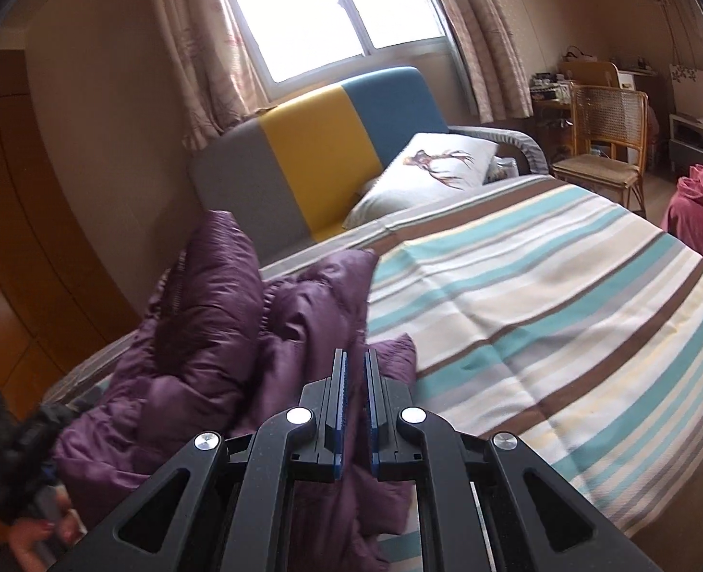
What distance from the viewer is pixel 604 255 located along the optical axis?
25.4 centimetres

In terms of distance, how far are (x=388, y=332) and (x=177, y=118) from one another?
149.2 centimetres

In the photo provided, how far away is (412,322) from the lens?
11.62 inches

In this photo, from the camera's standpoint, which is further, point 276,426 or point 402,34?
point 402,34

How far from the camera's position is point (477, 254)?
1.144 ft

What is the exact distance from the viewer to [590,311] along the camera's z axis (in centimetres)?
21.1

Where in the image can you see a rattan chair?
[605, 133]

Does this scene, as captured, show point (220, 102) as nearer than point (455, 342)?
No

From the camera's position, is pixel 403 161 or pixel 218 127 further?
pixel 218 127

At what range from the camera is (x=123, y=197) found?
4.028 feet

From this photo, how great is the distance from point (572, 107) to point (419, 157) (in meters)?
0.871

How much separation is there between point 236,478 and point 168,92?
64.46 inches

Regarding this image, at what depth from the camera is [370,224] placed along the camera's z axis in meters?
0.521

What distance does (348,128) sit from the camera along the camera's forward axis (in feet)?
3.529

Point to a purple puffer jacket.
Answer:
(212, 349)

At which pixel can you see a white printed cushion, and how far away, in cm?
(432, 171), 77.6 cm

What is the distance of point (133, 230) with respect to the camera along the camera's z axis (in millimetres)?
1336

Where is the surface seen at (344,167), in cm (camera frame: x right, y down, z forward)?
(-3.1, -47.2, 112.0)

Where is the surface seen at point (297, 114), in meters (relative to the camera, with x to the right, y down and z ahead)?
(-0.217, -0.691, 1.034)

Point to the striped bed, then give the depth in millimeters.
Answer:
(547, 301), 246 millimeters

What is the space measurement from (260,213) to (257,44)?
3.078 feet
